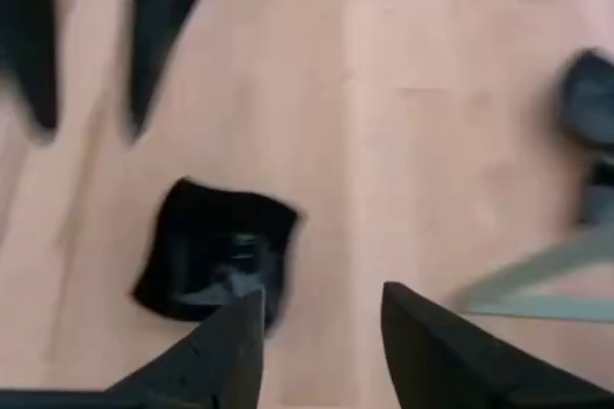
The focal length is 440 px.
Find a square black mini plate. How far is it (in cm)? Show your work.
Pixel: (210, 251)
Endpoints: (151, 243), (284, 270)
Size in pixels = sqrt((284 - 151)^2 + (270 - 243)^2) = 136 px
Real size ≈ 9.0 cm
Distance = focal length * real size / size in pixels = 440 * 9.0 / 136 = 29.1 cm
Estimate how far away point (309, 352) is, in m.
0.281
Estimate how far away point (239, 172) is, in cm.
32.5
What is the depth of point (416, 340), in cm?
8.4
